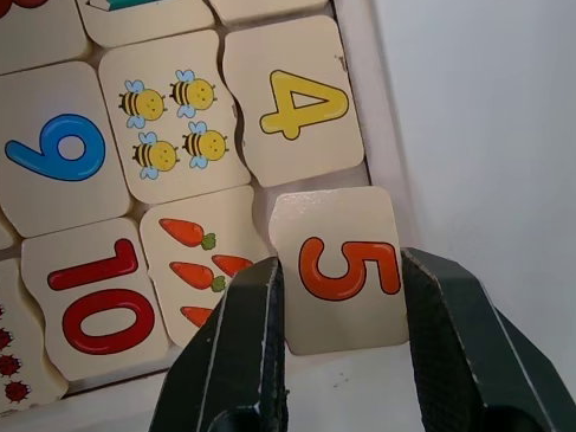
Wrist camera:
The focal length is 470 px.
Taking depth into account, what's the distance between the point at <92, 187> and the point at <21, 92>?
approx. 2.5 cm
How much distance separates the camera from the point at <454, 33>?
approx. 11.3 cm
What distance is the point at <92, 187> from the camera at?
approx. 10.6 cm
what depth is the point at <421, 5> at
approx. 11.1 cm
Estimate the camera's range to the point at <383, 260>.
approx. 9.5 cm
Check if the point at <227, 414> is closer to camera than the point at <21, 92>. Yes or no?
yes
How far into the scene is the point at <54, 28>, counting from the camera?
approx. 10.2 cm
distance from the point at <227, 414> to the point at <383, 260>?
approx. 4.8 cm
